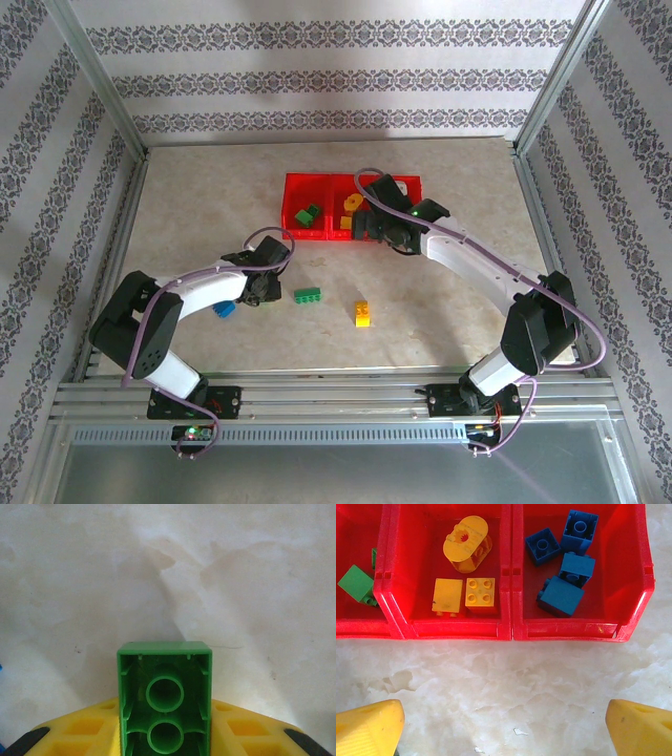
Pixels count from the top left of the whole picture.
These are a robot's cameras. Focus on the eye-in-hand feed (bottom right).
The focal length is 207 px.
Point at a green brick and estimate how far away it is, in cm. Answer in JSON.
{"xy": [356, 583], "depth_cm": 24.6}
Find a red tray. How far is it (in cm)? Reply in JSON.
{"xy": [509, 629], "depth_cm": 21.1}
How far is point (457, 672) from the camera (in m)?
0.255
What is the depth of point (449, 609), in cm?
23.0
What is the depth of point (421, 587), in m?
0.245
